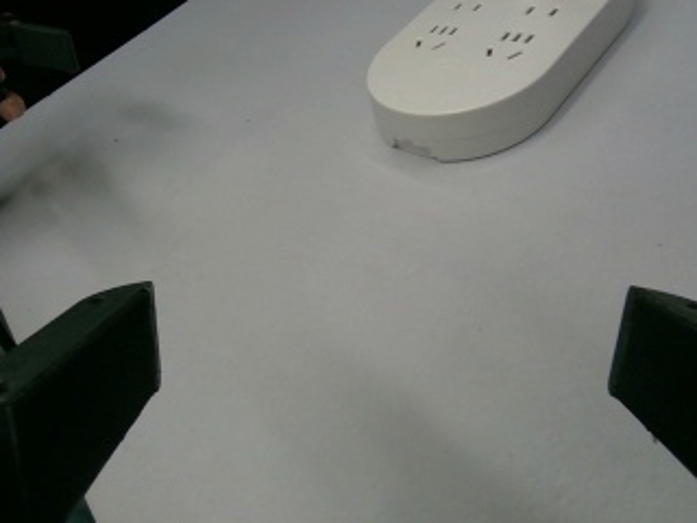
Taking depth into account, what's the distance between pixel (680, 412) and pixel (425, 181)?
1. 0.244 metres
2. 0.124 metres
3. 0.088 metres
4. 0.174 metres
4

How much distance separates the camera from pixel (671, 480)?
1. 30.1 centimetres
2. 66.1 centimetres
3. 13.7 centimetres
3

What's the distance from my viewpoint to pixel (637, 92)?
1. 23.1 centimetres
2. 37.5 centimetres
1

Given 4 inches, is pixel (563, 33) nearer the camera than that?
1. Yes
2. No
2

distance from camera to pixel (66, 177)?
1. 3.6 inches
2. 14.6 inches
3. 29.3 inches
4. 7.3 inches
2

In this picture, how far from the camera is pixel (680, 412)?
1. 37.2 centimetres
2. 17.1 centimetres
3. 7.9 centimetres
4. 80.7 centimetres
3

